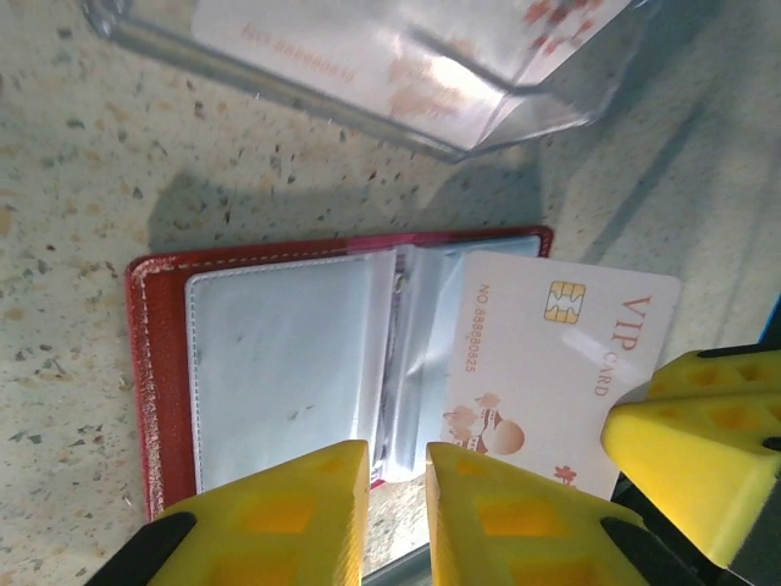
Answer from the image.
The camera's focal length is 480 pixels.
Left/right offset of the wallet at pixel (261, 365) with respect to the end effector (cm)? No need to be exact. left by 4 cm
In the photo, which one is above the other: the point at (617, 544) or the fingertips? the fingertips
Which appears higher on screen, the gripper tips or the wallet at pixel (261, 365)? the wallet at pixel (261, 365)
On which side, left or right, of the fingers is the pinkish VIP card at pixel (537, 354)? right
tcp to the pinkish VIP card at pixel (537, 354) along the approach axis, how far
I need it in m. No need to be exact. about 0.04 m
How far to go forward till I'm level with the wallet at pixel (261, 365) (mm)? about 37 mm
